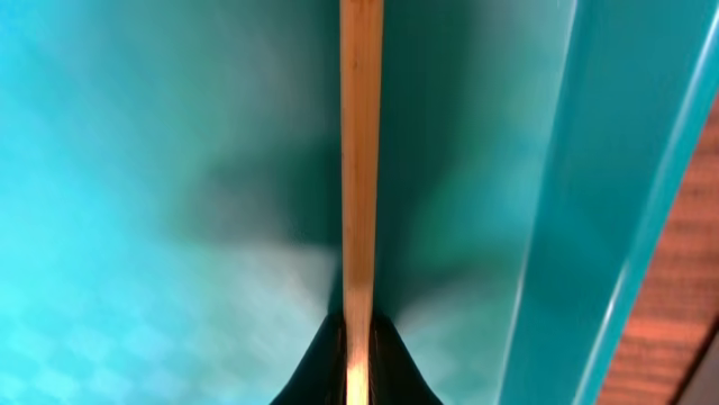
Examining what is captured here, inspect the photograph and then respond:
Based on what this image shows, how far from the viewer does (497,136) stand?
71mm

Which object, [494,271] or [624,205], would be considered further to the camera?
[494,271]

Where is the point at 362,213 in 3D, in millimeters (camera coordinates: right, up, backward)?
(1, -3, -76)

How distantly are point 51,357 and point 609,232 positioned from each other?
14.9 centimetres

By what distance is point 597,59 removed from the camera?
6.2cm

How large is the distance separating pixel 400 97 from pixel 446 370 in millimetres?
78

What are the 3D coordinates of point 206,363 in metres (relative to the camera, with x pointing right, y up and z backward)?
(-0.044, -0.048, -0.107)

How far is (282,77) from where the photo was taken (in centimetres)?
6.8

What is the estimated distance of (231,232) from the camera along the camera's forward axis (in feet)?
0.280

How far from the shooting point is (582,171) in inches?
2.73

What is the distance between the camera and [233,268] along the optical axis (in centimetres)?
9.0

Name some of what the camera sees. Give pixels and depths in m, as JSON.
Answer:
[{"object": "chopstick", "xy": [360, 134], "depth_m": 0.069}]

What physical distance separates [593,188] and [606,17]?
3.0cm

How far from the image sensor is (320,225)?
82 mm

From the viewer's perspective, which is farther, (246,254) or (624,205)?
(246,254)

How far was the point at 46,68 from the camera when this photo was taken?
71 mm

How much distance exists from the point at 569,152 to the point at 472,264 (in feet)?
0.106
